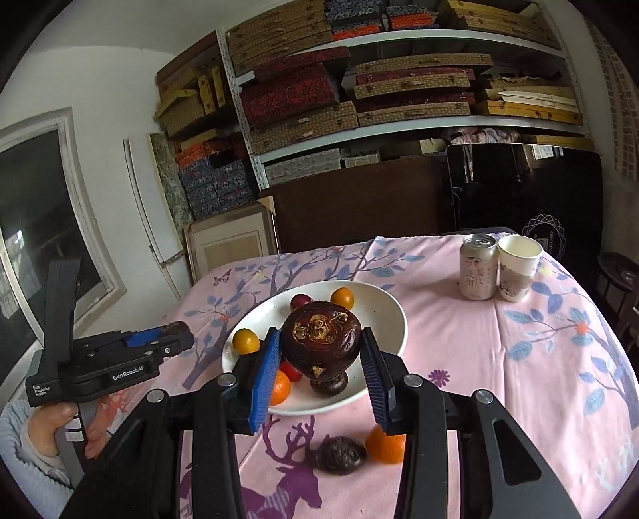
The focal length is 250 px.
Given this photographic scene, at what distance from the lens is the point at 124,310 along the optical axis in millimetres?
1008

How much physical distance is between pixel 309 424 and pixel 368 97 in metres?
1.153

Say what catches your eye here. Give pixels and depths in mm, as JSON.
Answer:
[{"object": "plate", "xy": [395, 319], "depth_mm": 313}, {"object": "paper cup", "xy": [519, 266], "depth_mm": 256}, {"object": "drink can", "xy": [477, 268], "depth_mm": 301}, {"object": "orange", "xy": [385, 443], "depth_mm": 163}, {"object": "loose dark fruit", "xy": [342, 459], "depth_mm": 167}]

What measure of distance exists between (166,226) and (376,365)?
5.259 feet

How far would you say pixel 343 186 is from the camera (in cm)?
109.4

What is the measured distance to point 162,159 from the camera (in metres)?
1.218

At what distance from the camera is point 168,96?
1011 mm

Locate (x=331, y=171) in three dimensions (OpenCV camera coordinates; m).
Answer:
(0.048, -0.476, 1.089)

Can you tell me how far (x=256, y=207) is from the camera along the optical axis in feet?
3.968

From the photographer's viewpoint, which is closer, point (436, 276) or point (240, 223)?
point (436, 276)

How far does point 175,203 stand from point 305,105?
1.039 m

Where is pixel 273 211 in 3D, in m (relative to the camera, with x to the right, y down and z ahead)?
(-0.240, -0.305, 1.203)

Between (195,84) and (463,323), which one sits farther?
(195,84)

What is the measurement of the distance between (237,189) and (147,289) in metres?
0.798

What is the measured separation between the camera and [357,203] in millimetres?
1103

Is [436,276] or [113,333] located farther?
[436,276]

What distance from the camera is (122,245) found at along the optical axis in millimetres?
1026

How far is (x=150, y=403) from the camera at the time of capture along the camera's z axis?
0.197 feet
